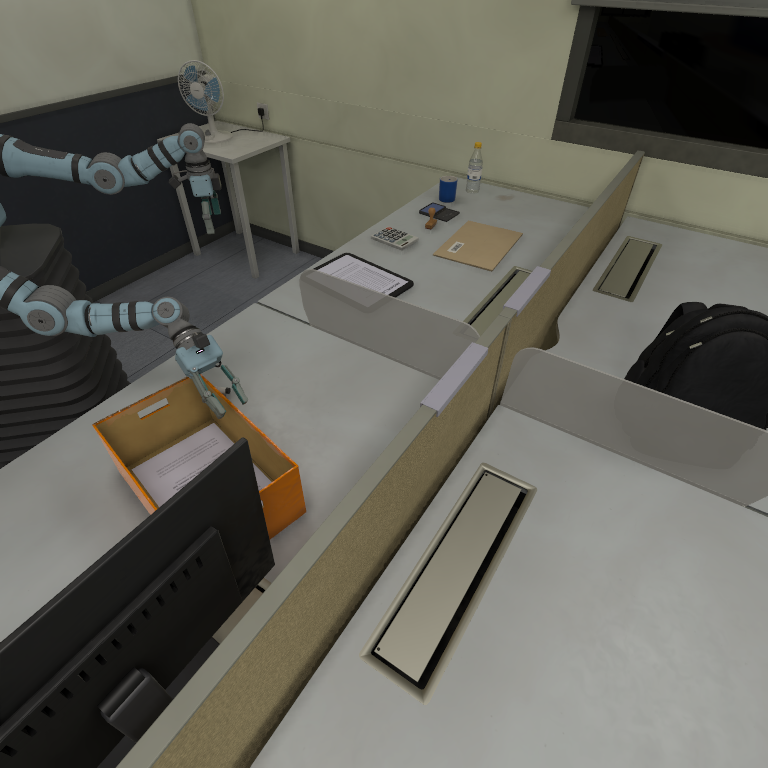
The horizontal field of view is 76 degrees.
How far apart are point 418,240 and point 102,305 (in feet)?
4.124

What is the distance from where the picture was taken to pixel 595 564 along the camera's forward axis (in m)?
0.967

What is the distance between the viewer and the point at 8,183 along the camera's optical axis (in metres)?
2.404

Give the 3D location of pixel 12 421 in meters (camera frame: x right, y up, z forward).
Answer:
(-0.987, -0.100, 1.314)

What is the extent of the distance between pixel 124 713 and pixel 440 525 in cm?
62.1

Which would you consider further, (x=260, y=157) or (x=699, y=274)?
(x=260, y=157)

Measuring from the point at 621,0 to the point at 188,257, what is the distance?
9.127 feet

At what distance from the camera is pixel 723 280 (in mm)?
1760

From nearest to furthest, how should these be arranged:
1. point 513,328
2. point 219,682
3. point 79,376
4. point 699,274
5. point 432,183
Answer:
1. point 219,682
2. point 513,328
3. point 79,376
4. point 699,274
5. point 432,183

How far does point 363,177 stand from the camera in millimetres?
2853

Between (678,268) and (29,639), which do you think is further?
(678,268)

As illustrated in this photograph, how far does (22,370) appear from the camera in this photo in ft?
4.028

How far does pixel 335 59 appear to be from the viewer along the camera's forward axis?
8.325 feet

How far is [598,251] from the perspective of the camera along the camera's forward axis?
1951mm

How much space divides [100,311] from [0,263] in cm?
33.4

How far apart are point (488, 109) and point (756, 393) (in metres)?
1.817

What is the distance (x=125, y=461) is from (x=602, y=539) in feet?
3.440

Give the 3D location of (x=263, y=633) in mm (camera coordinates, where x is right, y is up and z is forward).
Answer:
(-157, -325, 644)

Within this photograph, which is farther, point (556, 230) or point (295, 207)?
point (295, 207)

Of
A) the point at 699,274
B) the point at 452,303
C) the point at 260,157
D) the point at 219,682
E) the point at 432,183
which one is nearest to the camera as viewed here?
the point at 219,682

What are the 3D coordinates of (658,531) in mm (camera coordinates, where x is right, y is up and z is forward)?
(567, -305, 1021)

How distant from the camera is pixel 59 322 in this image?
1008 millimetres

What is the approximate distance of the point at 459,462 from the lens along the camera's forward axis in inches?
45.35
